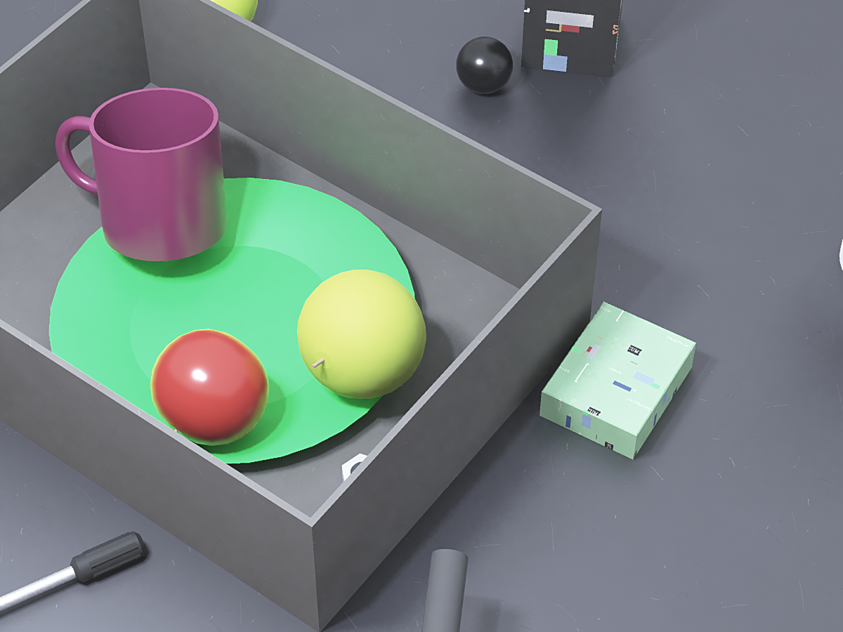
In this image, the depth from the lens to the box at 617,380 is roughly 4.3ft.
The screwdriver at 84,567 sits 4.1ft from the camera.
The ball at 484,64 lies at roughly 4.9ft from the camera.
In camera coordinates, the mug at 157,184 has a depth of 4.4ft.
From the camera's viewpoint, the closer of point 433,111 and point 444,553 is point 444,553.
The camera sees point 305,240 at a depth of 4.7ft.
